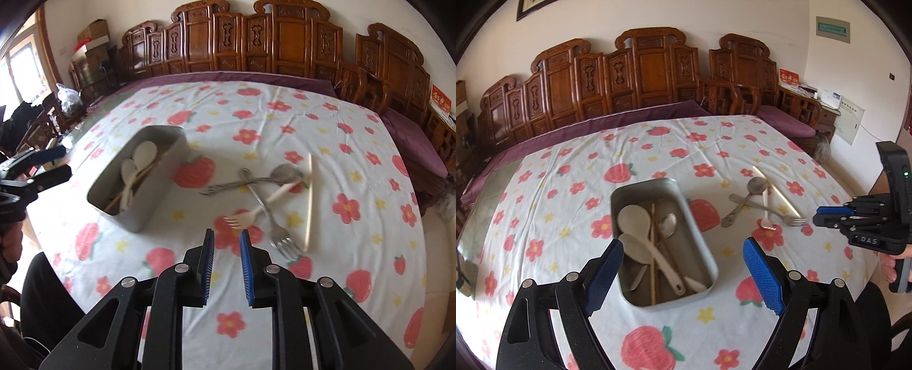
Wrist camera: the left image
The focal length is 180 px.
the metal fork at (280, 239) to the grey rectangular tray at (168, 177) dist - 205 mm.
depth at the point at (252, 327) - 159 mm.
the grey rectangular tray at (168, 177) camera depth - 288 mm.
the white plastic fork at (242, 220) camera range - 245 mm.
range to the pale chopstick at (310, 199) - 253 mm.
